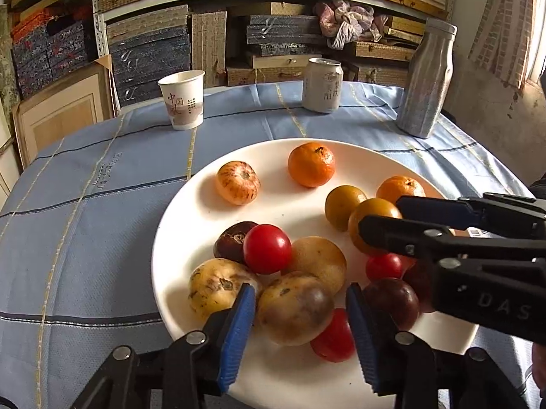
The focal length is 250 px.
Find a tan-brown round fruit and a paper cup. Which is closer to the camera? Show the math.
Tan-brown round fruit: at (318, 256), depth ≈ 15.8 cm
Paper cup: at (182, 88), depth ≈ 29.4 cm
Depths: 15.8 < 29.4
Closer to the camera: tan-brown round fruit
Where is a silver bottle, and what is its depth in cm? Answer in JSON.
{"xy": [430, 66], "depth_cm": 29.6}
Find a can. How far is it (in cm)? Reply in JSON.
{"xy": [322, 77], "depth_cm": 35.0}
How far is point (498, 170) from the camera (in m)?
0.32
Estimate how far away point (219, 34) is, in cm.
88.1
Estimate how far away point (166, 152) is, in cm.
30.1
